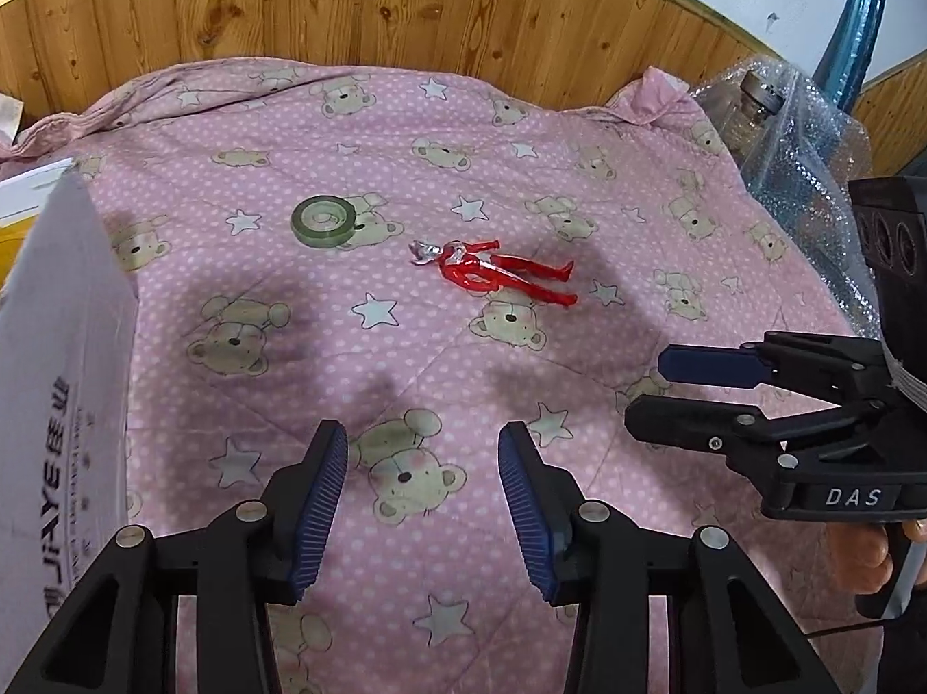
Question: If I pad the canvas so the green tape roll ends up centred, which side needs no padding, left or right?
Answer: right

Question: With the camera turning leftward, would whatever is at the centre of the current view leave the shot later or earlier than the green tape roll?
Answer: earlier

